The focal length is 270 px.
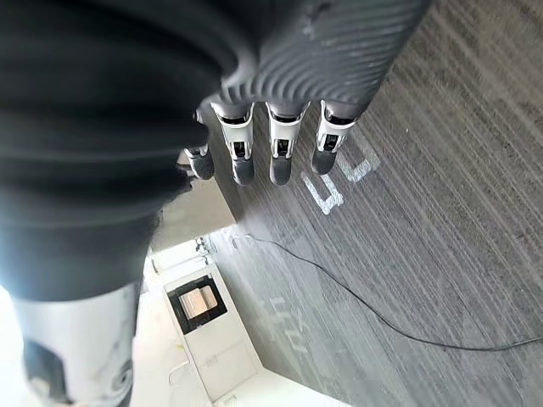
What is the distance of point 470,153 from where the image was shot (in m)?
0.638

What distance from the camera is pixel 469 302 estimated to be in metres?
0.724

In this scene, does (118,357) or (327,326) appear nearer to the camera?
(118,357)

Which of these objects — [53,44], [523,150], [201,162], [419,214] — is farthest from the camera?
[419,214]

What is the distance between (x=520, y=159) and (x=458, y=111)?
16.7 centimetres

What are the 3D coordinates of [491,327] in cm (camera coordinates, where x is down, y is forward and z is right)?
(28.8, 69.3, 60.7)

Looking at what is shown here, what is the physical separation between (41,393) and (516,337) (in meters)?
0.941

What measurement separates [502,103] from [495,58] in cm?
9.3

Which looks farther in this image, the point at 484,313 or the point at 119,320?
the point at 484,313

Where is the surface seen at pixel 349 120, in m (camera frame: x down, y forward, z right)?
(-0.045, 0.125, 0.042)

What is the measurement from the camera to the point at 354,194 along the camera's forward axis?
94.7 centimetres

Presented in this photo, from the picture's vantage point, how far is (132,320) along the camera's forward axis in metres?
0.070

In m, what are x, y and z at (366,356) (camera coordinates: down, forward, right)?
(0.595, 1.148, 0.460)

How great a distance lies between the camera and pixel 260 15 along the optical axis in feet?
0.188

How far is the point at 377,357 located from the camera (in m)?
1.089

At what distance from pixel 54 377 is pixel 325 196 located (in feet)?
3.532

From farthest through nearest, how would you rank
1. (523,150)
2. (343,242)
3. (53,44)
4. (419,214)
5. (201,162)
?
(343,242), (419,214), (523,150), (201,162), (53,44)

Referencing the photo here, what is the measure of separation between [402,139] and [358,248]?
0.419m

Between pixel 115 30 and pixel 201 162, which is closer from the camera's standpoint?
pixel 115 30

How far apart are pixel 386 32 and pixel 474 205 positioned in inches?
30.49

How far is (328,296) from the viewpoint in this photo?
125.6 centimetres

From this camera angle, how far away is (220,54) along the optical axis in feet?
0.190

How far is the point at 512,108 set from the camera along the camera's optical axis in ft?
1.818
